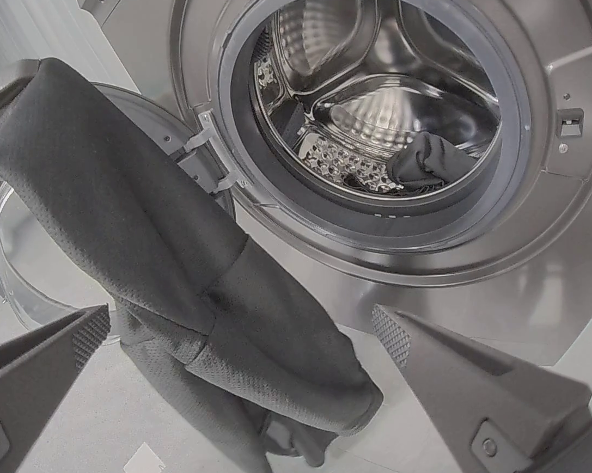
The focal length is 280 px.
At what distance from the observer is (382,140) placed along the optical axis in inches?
23.56

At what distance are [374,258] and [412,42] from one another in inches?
13.83

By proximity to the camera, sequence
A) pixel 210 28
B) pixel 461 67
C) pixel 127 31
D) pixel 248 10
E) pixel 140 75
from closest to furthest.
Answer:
pixel 248 10 → pixel 210 28 → pixel 127 31 → pixel 140 75 → pixel 461 67

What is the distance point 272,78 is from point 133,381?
0.889 m

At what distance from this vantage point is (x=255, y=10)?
19.3 centimetres

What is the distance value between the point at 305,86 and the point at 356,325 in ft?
1.714

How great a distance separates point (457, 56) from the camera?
0.385 metres

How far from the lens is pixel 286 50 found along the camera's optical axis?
20.20 inches

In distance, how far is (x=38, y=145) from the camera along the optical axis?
75 mm

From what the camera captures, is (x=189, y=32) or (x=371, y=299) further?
(x=371, y=299)

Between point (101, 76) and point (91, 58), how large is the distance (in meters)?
0.115

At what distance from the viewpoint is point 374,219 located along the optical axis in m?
0.408

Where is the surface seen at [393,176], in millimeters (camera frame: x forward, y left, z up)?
(422, -149, 85)

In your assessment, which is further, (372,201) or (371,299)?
(371,299)

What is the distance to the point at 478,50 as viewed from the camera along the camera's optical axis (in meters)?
0.157

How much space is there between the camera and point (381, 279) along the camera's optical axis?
434 millimetres

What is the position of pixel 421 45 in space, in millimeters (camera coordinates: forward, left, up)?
(390, -224, 296)
